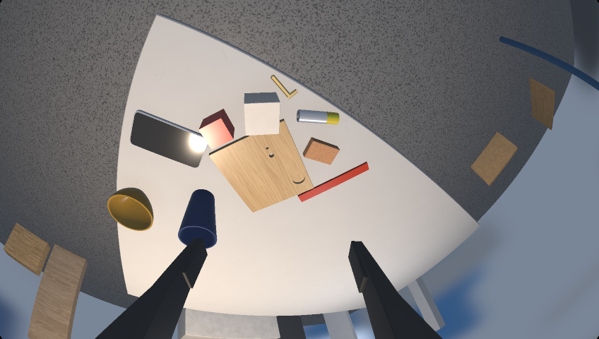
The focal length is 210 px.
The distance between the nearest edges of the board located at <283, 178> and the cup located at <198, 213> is 1.9 inches.
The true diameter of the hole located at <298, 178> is 1.0 inches.
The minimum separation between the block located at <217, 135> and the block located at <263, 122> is 0.8 inches.
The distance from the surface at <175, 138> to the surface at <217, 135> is 3.4 inches.
